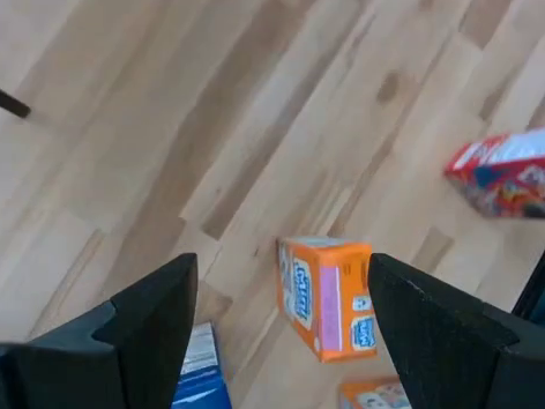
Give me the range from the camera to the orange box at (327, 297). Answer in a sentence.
The orange box at (327, 297) has a depth from the camera of 244mm.
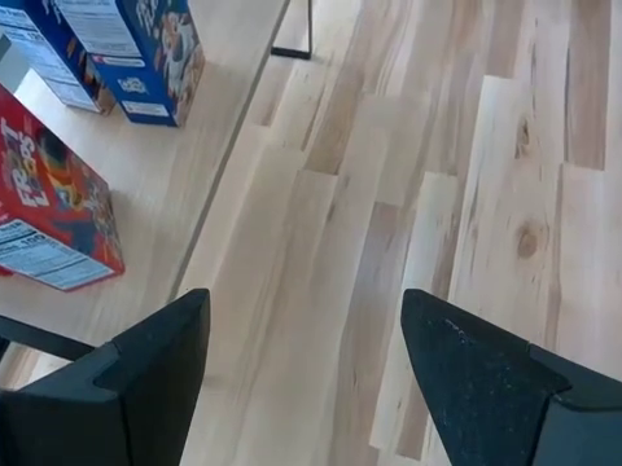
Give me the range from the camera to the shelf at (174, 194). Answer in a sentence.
The shelf at (174, 194) has a depth from the camera of 293mm.
